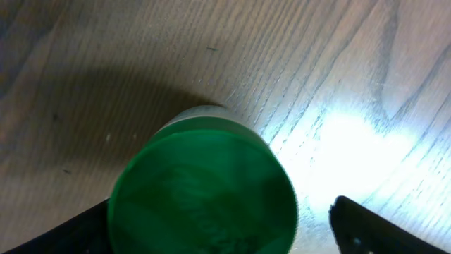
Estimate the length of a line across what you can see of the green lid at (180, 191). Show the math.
Real size ≈ 6.1 cm
Edges: (113, 191), (293, 191)
Size in the image = 293 − 113 = 180 px
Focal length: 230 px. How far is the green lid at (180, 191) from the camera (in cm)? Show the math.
Distance = focal length × real size ÷ size in the image = 230 × 6.1 ÷ 180 = 7.8 cm
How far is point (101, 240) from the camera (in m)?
0.08
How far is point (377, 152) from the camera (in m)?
0.17
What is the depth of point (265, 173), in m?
0.08
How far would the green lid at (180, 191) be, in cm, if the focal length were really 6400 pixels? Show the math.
Distance = focal length × real size ÷ size in the image = 6400 × 6.1 ÷ 180 = 216.9 cm
